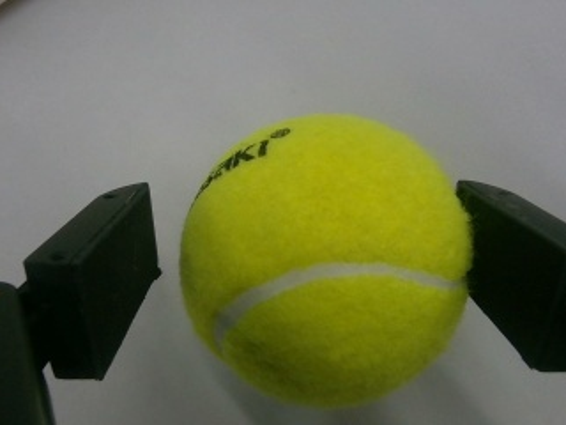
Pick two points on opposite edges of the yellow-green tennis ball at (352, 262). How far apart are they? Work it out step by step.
Real size: about 5.8 cm
Opposite edges: (182, 242), (463, 276)
Size in the image = sqrt((463 - 182)^2 + (276 - 242)^2) = 283 px
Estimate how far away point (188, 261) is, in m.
0.08
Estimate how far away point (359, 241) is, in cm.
6.8
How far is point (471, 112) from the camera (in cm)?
14.3
